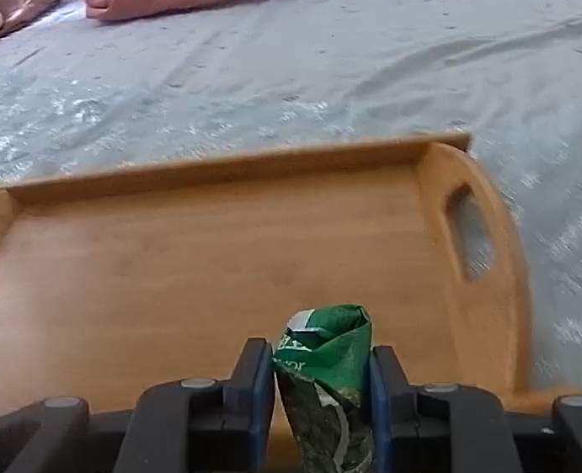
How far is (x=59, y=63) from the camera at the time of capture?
916 mm

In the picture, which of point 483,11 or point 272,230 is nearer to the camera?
point 272,230

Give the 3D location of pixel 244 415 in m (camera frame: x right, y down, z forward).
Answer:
(-0.007, 0.028, 0.096)

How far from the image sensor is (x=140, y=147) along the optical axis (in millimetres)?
535

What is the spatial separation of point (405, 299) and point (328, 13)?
0.690 m

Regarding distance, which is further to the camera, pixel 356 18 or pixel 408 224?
pixel 356 18

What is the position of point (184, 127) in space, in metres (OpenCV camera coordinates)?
(-0.097, -0.098, 0.557)

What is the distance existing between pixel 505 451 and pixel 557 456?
0.014 meters

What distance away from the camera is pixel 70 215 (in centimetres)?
43.1

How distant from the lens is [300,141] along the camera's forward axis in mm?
492

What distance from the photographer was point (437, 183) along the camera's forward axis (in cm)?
37.2

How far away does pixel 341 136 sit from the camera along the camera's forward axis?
485 millimetres

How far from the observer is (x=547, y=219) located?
0.334m

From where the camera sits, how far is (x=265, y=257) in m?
0.351

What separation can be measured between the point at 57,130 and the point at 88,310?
0.339 meters

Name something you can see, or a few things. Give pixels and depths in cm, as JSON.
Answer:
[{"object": "crumpled green snack bag", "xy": [329, 384], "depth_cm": 12.6}]

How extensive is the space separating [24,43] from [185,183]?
36.04 inches
